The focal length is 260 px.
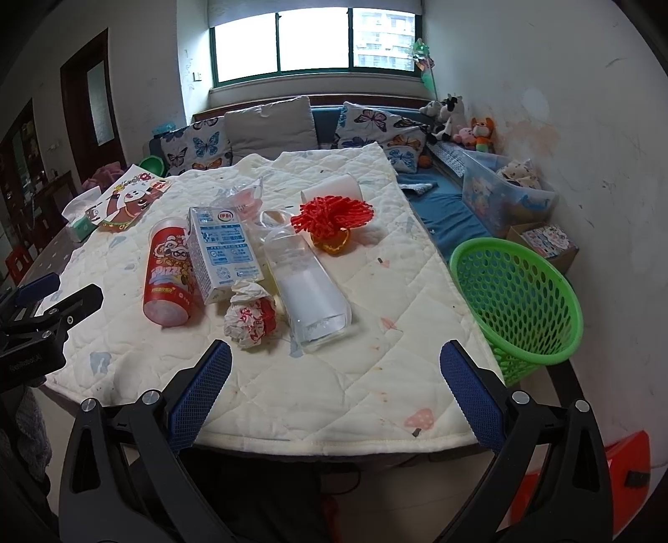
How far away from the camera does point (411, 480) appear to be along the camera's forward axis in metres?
0.55

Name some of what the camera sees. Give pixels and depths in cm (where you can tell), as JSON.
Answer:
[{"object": "red snack cup", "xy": [169, 272], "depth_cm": 24.0}, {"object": "red stool", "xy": [624, 459]}, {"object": "milk carton", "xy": [223, 251], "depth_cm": 25.9}, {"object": "red foam net", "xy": [334, 215]}, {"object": "crumpled wrapper", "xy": [249, 318], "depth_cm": 21.3}, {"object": "clear plastic bottle", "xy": [309, 288]}]

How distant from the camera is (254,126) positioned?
1.44m

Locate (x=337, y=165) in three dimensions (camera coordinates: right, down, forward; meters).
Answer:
(0.006, -0.260, 0.609)

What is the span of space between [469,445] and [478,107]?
1743 mm

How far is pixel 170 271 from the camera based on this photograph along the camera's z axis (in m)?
0.24

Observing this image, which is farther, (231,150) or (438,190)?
(231,150)

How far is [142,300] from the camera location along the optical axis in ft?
0.94

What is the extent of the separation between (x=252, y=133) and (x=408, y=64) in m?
1.75

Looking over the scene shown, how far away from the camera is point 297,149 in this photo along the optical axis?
1.54m

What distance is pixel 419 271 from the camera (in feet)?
1.05

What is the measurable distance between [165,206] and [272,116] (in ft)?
4.07

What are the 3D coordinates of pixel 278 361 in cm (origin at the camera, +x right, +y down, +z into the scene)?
(-5.4, 8.6, 22.9)

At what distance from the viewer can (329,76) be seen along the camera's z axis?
1.86 meters

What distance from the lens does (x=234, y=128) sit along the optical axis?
145.5 cm

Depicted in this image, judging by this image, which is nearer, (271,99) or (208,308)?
(208,308)

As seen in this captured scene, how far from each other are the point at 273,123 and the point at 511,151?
4.685 feet

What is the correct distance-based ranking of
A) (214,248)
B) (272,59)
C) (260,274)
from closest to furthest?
1. (214,248)
2. (260,274)
3. (272,59)
